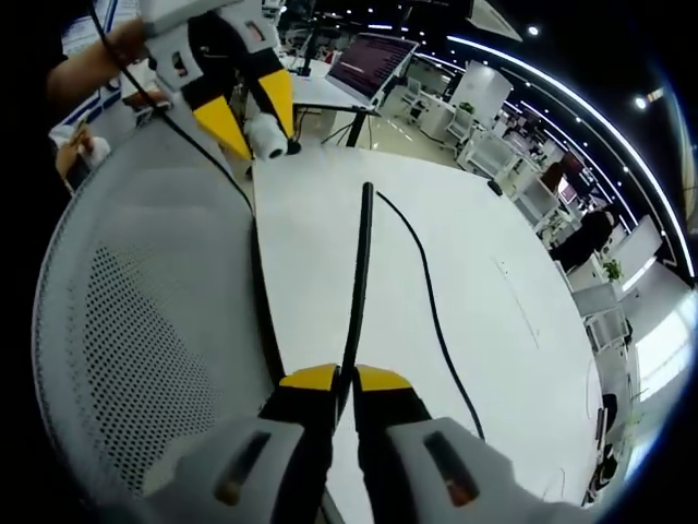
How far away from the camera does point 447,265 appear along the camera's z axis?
1.513ft

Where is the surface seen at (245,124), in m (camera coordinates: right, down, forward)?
(-0.061, -0.083, 0.109)

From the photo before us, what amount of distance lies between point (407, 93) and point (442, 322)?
17.511ft

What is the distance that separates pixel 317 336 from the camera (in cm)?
29.0

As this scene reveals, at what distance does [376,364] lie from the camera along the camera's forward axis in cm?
29.4

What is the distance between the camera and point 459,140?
3329 millimetres

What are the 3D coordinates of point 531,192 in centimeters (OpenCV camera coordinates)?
(204.3, -80.9, 188.6)

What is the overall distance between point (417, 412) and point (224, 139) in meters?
0.16

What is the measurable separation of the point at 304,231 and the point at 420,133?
452.1 cm

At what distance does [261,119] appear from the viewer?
0.11 m

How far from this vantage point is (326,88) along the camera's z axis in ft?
1.81

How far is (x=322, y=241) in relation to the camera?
0.39 metres

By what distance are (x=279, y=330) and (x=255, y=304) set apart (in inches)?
2.08

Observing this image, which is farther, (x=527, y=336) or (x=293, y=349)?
(x=527, y=336)

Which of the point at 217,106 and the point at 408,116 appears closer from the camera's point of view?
the point at 217,106

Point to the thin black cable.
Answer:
[360,274]

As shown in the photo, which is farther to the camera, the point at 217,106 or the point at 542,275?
the point at 542,275

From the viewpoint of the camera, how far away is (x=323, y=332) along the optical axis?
0.975 ft
